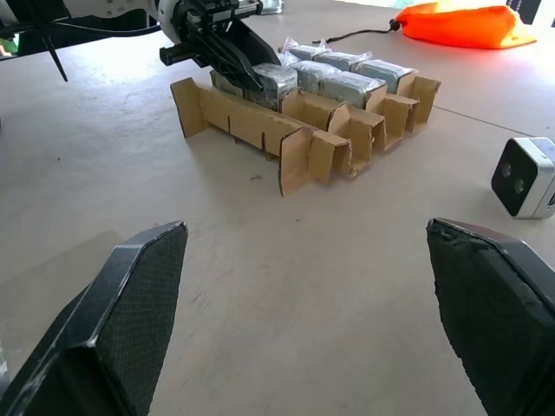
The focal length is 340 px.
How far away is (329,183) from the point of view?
0.820ft

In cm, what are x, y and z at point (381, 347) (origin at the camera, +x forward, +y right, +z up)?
(14.8, 4.7, -6.2)

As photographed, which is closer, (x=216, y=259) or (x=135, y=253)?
(x=135, y=253)

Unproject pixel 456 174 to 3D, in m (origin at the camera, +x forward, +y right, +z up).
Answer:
(0.247, 0.134, 0.024)

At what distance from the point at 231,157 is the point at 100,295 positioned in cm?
23.5

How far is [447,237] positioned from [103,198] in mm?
239

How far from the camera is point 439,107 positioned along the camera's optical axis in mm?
335

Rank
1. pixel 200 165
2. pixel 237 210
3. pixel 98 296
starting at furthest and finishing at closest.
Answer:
1. pixel 200 165
2. pixel 237 210
3. pixel 98 296

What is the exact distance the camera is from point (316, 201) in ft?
0.77

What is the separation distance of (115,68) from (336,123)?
0.39 m

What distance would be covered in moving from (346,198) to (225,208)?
0.272ft

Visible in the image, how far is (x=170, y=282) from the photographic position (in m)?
0.09

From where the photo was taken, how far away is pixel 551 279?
2.44 inches

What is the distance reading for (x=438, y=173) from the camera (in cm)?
24.8

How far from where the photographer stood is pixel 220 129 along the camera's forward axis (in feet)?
1.09

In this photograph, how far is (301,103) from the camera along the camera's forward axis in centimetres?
28.8

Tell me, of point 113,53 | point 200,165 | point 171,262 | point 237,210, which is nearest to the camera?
point 171,262

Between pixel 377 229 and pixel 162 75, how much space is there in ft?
1.25

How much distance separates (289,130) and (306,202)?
0.06 metres

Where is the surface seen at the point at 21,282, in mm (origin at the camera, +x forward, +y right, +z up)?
(196, -147, -44)

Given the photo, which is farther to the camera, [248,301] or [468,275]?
[248,301]

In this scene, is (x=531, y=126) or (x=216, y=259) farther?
(x=531, y=126)

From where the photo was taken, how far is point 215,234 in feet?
0.71
